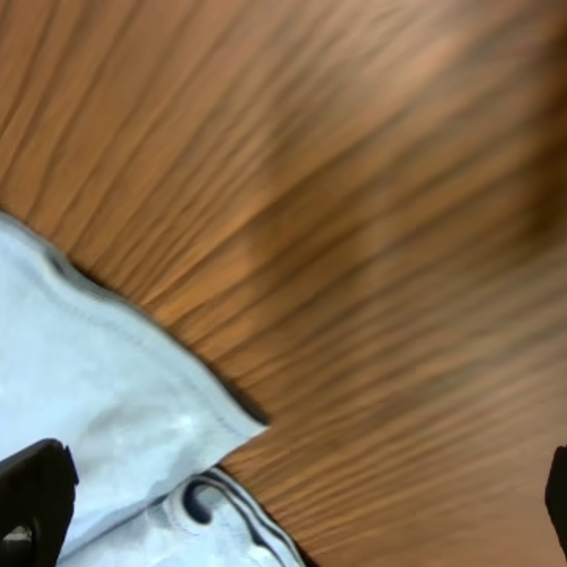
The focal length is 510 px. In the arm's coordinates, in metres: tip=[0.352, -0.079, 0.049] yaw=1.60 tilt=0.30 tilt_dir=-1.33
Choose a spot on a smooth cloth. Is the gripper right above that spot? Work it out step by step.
Smooth cloth: at (2, 356)
Spot straight below the gripper: (369, 315)
Error right in the picture ≈ -0.148 m
Error up in the picture ≈ -0.049 m
Picture right, in the arm's axes = (cos(yaw), sin(yaw)) = (cos(1.60), sin(1.60)) = (-0.029, 1.000)
Picture up, in the arm's axes = (-sin(yaw), cos(yaw)) = (-1.000, -0.029)
Move = error right × picture right + error up × picture up = -0.148 × (-0.029, 1.000) + (-0.049) × (-1.000, -0.029) = (0.053, -0.147) m
Goal = tip + move = (0.352, -0.079) + (0.053, -0.147) = (0.405, -0.226) m
Length of the move = √(0.053² + (-0.147)²) = 0.156 m
Lined up (within 0.02 m)? 0.156 ≥ 0.02, so no
